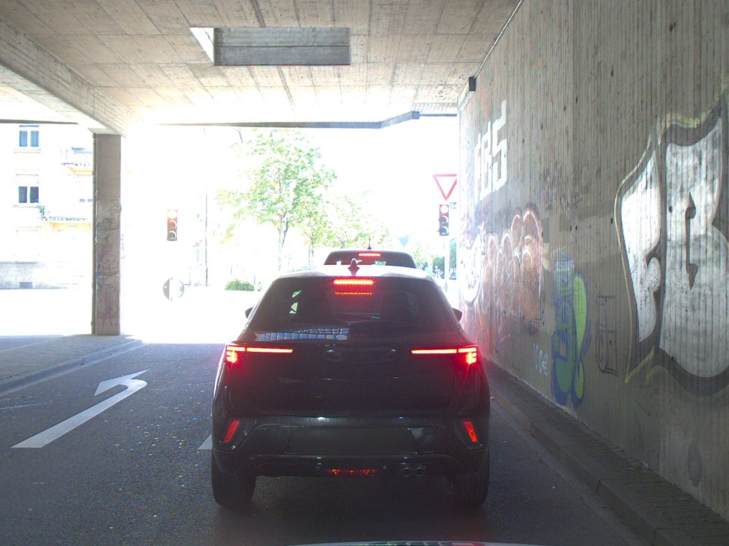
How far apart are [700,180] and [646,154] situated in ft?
2.98

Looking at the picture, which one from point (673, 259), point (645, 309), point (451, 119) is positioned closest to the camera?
point (673, 259)

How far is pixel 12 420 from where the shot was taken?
7.52 m

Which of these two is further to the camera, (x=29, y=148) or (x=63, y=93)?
(x=29, y=148)

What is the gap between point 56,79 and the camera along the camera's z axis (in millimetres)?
12120

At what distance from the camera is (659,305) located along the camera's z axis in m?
5.41

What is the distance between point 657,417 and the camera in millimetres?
5351

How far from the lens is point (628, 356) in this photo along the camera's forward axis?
599cm

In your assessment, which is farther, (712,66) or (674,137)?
(674,137)

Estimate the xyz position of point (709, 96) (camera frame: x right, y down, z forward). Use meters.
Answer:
(2.20, -1.08, 4.63)

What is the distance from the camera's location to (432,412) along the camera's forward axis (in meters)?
4.25

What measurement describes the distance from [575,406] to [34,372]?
23.5 ft

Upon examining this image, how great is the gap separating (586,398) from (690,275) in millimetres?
2486

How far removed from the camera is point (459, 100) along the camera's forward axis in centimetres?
1524

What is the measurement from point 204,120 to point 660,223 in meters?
13.5

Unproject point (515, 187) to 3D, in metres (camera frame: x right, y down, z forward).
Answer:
(2.12, -1.15, 10.27)

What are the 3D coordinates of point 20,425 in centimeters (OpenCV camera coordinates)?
(-329, 139, 716)

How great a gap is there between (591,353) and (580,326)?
0.46 metres

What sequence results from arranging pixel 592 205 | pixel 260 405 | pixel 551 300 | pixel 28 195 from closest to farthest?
1. pixel 260 405
2. pixel 592 205
3. pixel 551 300
4. pixel 28 195

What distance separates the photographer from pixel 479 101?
1340cm

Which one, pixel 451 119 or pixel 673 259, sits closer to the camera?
pixel 673 259

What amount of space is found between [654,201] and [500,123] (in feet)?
20.2

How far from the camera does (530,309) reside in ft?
30.9
